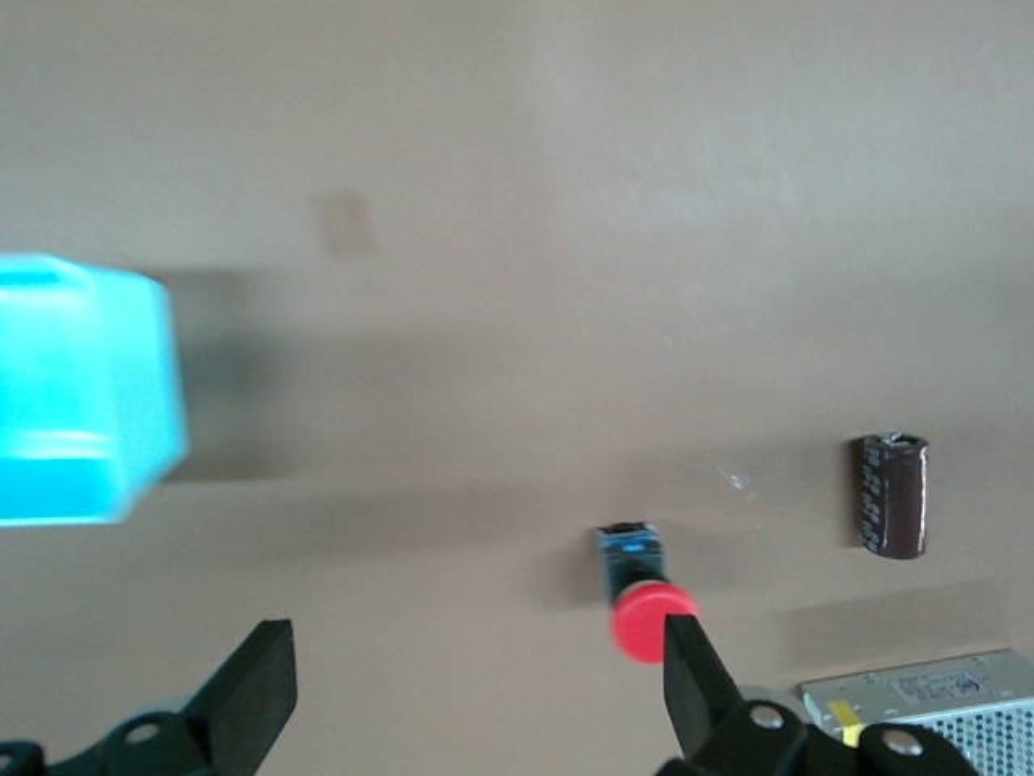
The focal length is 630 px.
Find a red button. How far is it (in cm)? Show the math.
Pixel: (640, 610)
Opposite edges: (624, 650), (674, 587)
Size in pixels = √((674 - 624)² + (650 - 587)²) = 80 px
Actual size ≈ 3.6 cm
Depth = focal length · actual size / size in pixels = 630 · 3.6 / 80 = 28.4 cm
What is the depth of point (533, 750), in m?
0.37
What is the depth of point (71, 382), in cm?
31.7
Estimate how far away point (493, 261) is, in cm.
31.2
